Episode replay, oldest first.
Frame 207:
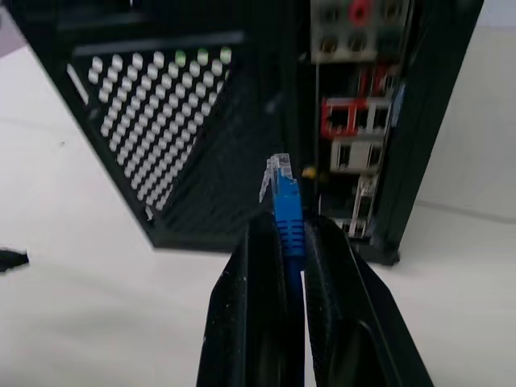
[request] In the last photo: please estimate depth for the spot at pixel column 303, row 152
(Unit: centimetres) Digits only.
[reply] 18.1
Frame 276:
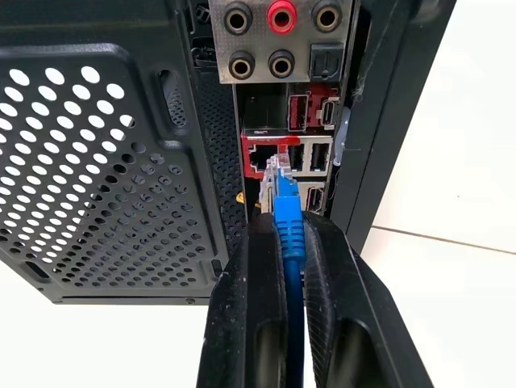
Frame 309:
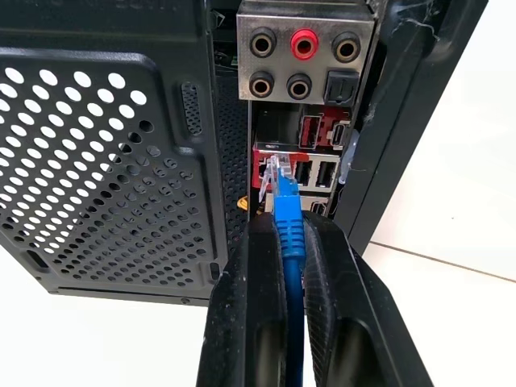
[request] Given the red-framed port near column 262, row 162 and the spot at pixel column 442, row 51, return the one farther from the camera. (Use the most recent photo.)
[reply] red-framed port near column 262, row 162
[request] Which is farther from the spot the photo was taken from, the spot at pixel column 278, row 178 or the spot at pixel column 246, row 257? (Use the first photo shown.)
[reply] spot at pixel column 278, row 178
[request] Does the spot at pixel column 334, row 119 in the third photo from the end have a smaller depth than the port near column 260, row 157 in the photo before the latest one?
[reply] no
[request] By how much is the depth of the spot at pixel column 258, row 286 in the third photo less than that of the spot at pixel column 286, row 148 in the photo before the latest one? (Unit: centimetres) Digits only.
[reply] 5.9
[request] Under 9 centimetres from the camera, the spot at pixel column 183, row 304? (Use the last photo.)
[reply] no
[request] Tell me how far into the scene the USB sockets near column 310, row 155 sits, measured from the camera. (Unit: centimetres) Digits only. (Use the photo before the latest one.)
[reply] 12.3
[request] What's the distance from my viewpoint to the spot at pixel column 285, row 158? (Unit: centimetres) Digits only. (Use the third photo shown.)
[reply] 12.2
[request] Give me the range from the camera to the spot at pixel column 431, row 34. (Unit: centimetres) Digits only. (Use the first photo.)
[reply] 12.5
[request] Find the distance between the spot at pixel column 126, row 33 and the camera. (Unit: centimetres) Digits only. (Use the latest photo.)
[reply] 9.3
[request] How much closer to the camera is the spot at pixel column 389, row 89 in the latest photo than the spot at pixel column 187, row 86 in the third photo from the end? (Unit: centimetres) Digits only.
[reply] 6.1
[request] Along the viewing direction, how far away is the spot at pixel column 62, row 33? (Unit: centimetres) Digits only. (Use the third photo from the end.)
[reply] 15.1
